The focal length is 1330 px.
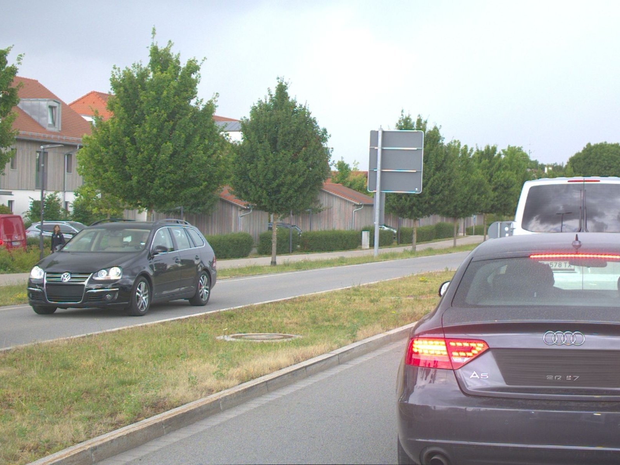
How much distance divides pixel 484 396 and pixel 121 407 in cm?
423

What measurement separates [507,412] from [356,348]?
7.91 metres

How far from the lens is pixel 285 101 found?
51.1 m

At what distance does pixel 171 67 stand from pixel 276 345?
2505 cm

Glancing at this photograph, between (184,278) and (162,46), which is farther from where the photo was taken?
(162,46)

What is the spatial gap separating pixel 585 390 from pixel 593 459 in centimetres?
31

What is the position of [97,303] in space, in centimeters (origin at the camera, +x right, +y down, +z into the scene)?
(-311, 104, 1947)

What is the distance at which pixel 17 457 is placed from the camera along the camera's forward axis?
791 cm

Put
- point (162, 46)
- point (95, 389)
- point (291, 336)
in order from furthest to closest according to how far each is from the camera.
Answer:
point (162, 46) → point (291, 336) → point (95, 389)

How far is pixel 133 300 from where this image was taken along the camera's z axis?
64.0ft

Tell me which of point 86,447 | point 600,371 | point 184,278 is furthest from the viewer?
point 184,278

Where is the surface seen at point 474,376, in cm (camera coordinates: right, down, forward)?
(76, 66, 611)

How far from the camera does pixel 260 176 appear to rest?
4986cm

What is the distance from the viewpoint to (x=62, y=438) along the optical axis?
333 inches

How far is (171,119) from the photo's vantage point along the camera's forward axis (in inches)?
1508

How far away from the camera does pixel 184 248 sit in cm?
2189

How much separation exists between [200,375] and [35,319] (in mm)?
8313

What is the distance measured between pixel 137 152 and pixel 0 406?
2863 centimetres

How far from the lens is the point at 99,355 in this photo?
13.4 metres

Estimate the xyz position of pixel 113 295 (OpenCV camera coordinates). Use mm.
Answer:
(-2889, 928, 19525)

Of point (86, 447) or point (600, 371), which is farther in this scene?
point (86, 447)

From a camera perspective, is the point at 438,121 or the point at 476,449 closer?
the point at 476,449

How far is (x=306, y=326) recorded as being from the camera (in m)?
17.4
